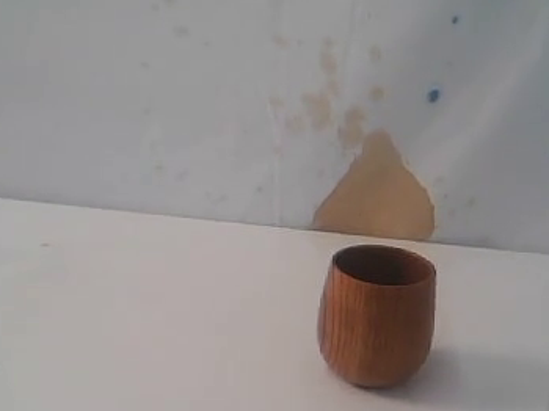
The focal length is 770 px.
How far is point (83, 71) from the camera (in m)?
0.653
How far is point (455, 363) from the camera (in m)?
0.528
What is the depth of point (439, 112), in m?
0.646
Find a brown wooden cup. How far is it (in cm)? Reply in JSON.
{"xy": [378, 300], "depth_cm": 46.2}
